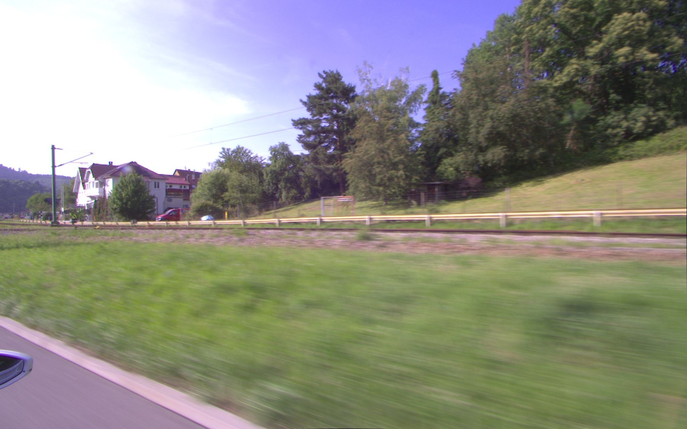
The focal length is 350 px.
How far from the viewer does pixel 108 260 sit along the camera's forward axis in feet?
30.6

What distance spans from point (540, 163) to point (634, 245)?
32.9m

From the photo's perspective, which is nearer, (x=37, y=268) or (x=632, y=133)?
(x=37, y=268)

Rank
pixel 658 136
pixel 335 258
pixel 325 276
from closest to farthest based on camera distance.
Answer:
pixel 325 276 → pixel 335 258 → pixel 658 136

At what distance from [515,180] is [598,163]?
7934 millimetres

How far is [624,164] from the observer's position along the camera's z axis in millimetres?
33852

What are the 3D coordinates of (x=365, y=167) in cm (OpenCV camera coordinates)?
(219, -521, 3520)

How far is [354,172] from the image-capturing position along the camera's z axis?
38347 mm

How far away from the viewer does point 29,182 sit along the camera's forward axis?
17.1m

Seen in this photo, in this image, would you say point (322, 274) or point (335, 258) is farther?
point (335, 258)

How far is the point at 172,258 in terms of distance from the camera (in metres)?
8.44

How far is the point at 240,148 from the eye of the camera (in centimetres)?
6053

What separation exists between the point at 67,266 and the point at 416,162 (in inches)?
1202

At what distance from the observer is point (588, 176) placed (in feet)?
105

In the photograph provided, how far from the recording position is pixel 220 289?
5756mm

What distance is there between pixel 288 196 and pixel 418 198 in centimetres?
2878

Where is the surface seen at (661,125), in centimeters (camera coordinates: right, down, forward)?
(3215, -930, 3551)

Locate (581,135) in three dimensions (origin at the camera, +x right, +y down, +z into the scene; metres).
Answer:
(26.31, -9.12, 38.87)

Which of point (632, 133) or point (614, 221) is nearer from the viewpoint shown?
point (614, 221)

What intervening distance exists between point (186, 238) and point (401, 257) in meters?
11.5

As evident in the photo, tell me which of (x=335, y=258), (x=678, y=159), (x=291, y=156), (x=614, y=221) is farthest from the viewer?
(x=291, y=156)

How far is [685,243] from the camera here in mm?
8529

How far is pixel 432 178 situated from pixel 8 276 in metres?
33.3
